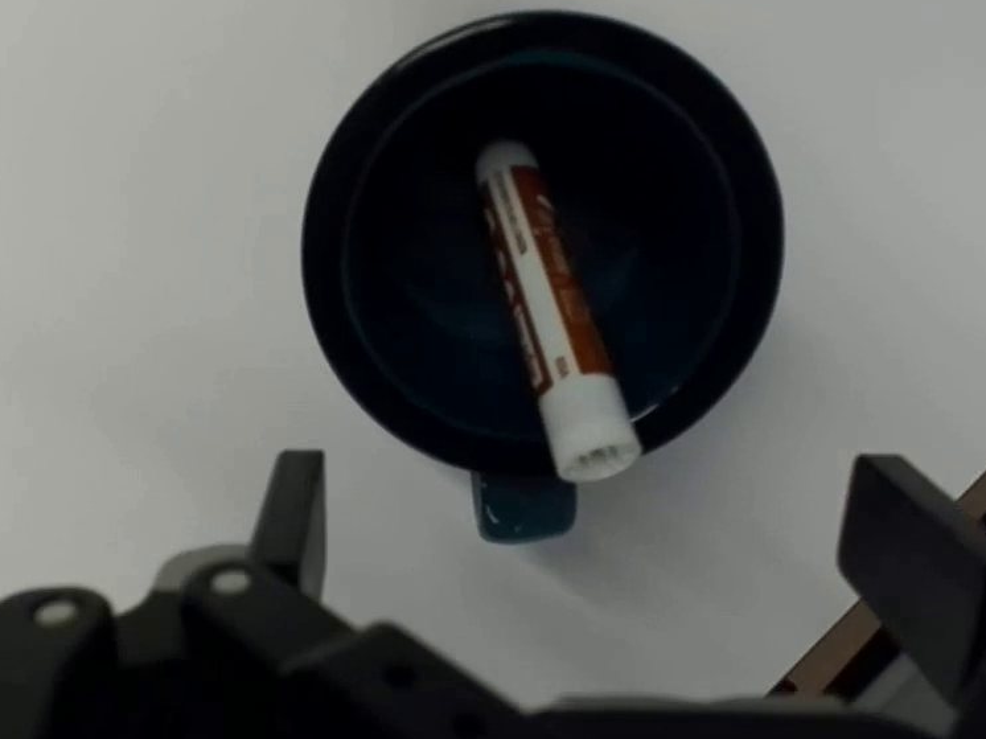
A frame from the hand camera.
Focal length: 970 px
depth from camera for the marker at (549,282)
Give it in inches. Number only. 8.5
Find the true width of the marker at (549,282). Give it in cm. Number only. 1.6
